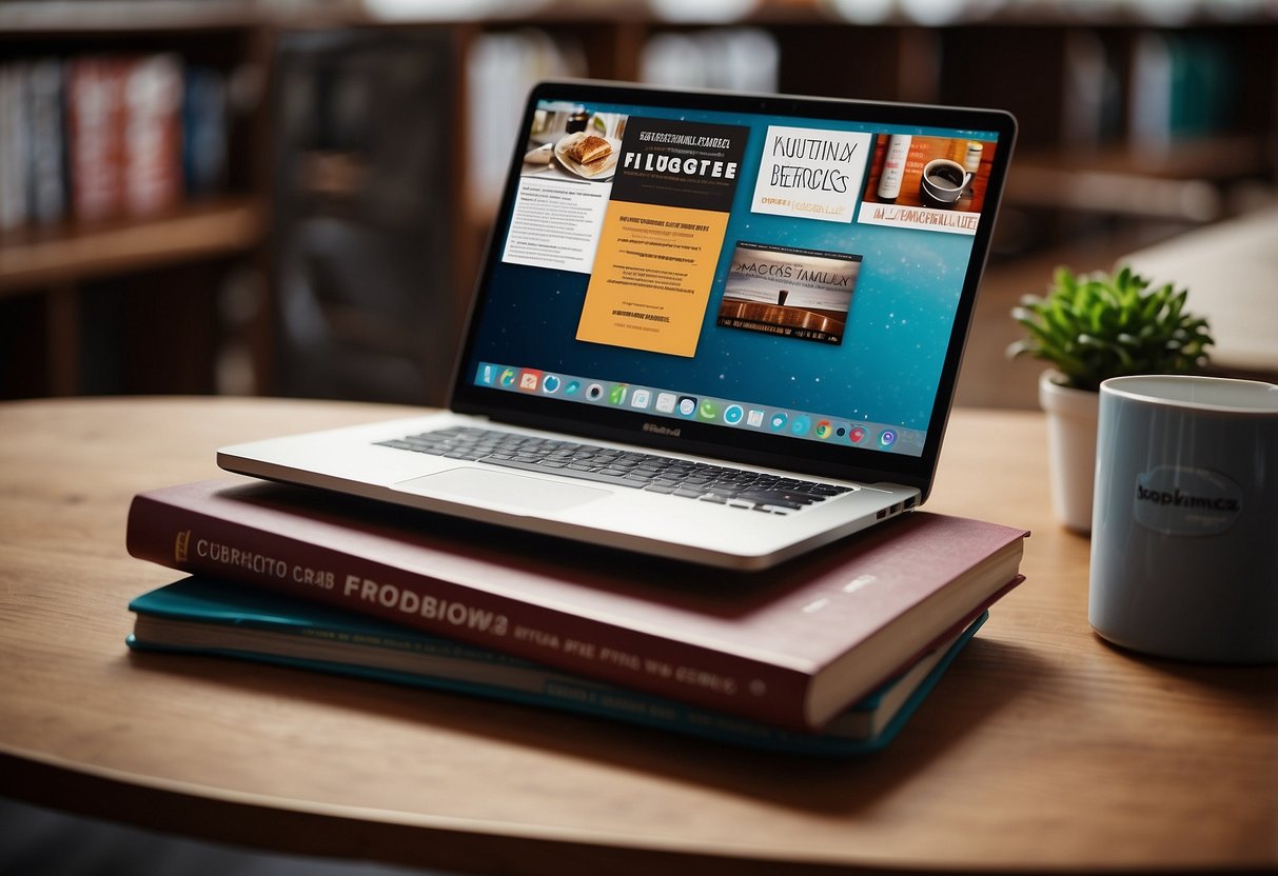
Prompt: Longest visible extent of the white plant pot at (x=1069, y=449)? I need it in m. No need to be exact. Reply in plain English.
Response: The estimate for the length of the white plant pot at (x=1069, y=449) is 0.08 m.

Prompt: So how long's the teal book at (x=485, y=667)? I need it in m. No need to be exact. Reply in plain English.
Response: The overall length of the teal book at (x=485, y=667) works out to 0.32 m.

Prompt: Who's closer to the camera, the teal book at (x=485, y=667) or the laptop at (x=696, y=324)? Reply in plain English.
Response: Of the teal book at (x=485, y=667) and the laptop at (x=696, y=324), the one in front from the camera's view is the teal book.

